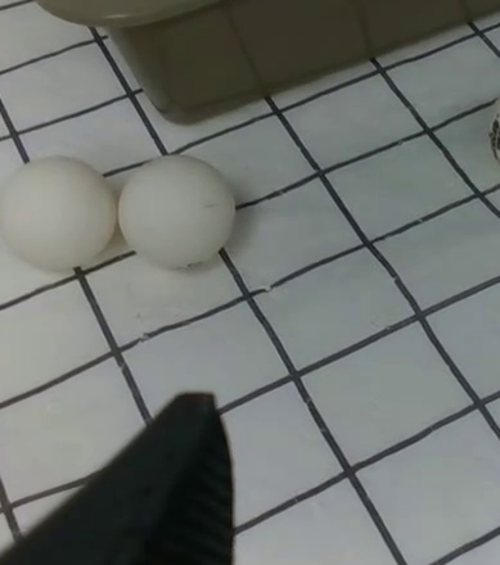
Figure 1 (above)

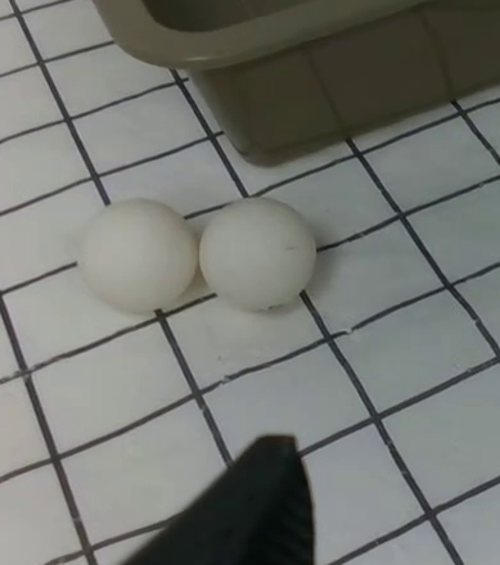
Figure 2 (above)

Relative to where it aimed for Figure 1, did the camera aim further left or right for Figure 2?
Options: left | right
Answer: left
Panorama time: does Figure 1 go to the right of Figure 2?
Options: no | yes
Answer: yes
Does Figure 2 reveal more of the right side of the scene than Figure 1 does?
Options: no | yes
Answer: no
